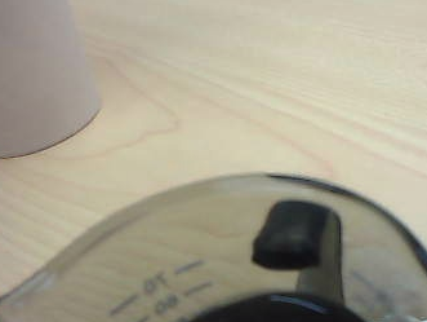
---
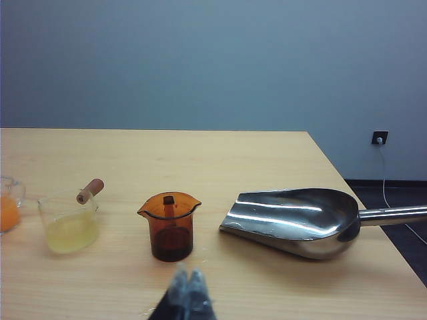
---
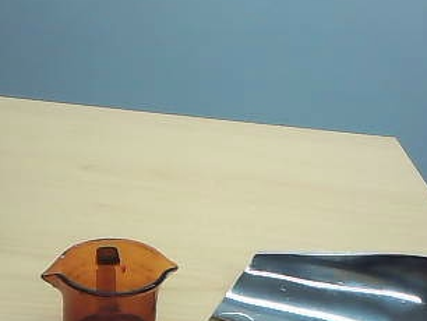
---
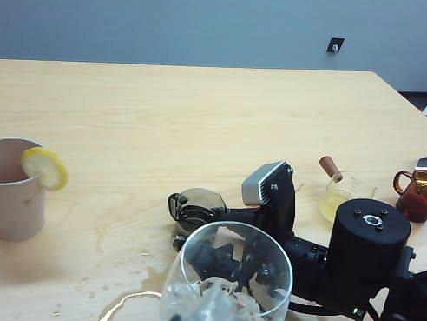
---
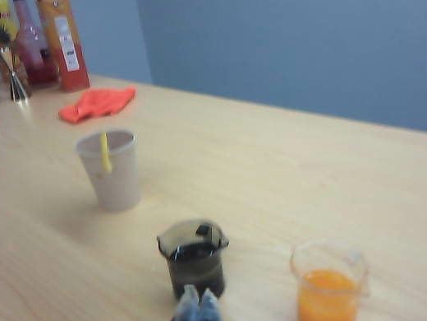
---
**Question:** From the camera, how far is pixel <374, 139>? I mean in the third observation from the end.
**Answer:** 0.781 m from the camera.

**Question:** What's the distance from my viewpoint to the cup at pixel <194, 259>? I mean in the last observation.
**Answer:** I'd say 0.329 m.

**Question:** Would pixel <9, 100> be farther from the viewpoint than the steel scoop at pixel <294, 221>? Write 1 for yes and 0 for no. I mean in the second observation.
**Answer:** 1

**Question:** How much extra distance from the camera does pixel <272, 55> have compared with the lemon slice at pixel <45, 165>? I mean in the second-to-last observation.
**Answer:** Something like 1.802 m.

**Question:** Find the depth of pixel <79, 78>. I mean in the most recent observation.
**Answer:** Looks like 1.007 m.

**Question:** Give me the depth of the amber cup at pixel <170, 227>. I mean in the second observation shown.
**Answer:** The amber cup at pixel <170, 227> sits about 0.328 m away.

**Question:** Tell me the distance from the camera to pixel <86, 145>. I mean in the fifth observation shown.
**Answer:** Around 0.496 m.

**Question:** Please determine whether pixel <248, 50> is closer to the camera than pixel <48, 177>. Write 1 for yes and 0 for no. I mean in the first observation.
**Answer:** 0

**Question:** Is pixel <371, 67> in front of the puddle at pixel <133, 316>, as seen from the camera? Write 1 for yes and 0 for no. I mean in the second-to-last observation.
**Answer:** 0

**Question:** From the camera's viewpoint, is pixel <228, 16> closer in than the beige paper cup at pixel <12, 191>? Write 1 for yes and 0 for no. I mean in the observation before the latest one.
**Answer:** 0

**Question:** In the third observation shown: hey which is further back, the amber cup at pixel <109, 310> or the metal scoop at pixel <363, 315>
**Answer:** The metal scoop is further.

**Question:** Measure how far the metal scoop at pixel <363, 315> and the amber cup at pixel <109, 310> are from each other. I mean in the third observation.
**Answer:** Around 0.160 m, point to point.

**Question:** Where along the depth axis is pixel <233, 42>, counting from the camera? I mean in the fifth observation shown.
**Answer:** 2.046 m, roughly.

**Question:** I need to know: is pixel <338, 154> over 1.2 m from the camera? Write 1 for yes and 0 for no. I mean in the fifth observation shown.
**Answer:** 0

